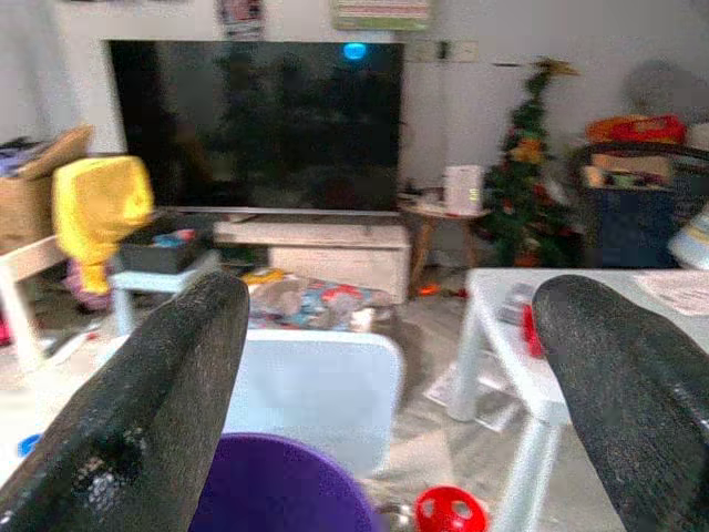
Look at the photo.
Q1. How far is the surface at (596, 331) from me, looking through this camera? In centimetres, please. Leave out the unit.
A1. 7.9

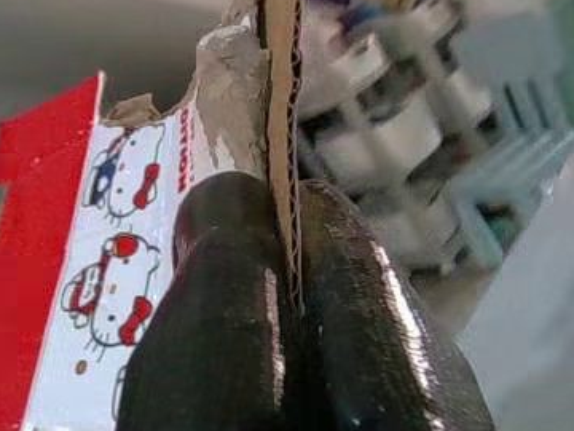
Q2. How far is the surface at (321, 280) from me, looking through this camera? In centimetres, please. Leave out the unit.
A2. 7.2

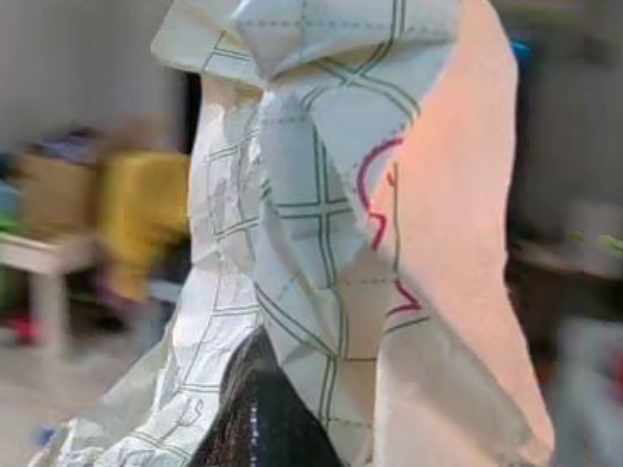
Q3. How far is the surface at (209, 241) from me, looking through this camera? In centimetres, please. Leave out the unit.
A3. 13.4

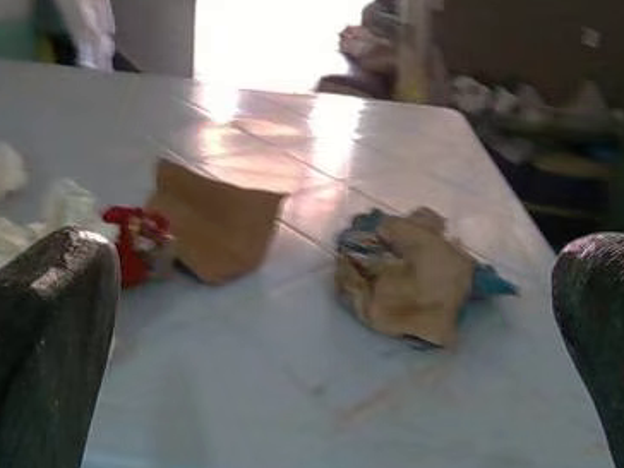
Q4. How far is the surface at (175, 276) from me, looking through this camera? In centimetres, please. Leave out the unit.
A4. 41.1

